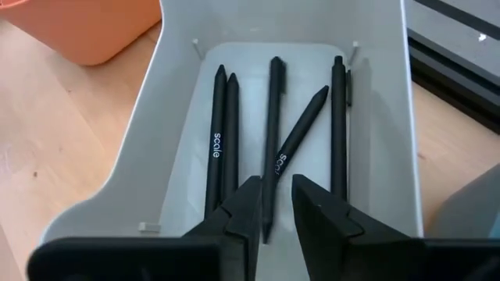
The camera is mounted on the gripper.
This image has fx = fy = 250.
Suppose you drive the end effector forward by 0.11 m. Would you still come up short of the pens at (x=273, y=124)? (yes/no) no
